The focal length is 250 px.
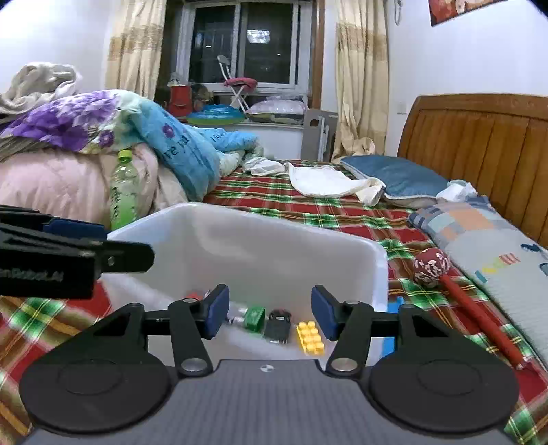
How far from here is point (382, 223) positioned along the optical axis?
665 mm

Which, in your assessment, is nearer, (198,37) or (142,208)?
(142,208)

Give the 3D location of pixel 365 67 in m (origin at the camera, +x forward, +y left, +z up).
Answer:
(1.607, -0.749, 1.273)

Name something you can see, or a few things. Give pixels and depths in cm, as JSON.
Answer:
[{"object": "yellow studded brick", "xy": [310, 337], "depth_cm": 28.5}, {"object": "green toy block", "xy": [255, 318], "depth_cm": 30.6}, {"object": "small black toy car", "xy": [278, 325], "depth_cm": 30.2}]

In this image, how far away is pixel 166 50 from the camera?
1.987m

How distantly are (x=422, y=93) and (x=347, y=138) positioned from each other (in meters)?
0.651

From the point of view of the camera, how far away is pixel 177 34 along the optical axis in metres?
2.053

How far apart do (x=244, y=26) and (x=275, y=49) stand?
453 mm

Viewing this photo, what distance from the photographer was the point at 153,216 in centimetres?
28.8

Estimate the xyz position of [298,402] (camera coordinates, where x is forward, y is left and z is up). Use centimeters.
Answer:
(4.4, -0.6, -3.6)

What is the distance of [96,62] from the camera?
148.9cm

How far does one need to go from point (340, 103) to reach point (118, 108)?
168.3 cm

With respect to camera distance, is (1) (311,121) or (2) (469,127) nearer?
(2) (469,127)

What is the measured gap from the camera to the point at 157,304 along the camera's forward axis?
14.4 cm

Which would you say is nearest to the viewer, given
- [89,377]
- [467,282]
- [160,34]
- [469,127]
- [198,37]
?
[89,377]

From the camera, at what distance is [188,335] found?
0.227ft

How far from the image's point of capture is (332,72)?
1.719 meters

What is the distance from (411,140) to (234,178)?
1061 millimetres
